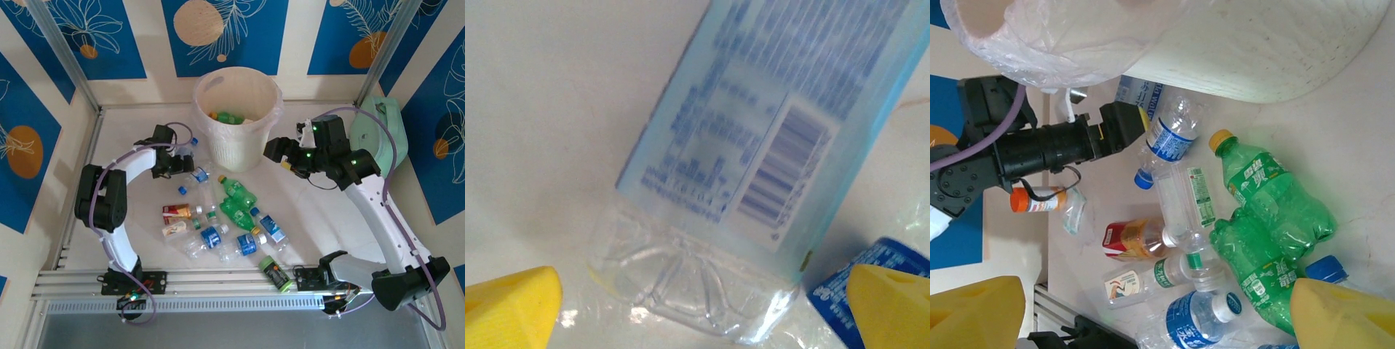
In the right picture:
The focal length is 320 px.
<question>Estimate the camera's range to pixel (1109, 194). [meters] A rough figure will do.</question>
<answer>It's about 0.59 meters away.</answer>
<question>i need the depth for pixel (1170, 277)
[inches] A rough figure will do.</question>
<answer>It's 16 inches away.</answer>
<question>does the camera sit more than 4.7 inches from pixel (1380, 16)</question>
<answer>yep</answer>
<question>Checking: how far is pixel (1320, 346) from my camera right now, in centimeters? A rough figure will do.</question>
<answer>Somewhere near 8 centimeters.</answer>
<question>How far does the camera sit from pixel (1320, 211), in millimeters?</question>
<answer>I'd say 294 millimeters.</answer>
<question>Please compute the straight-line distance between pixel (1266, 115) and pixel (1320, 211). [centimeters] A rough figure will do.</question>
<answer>Around 13 centimeters, point to point.</answer>
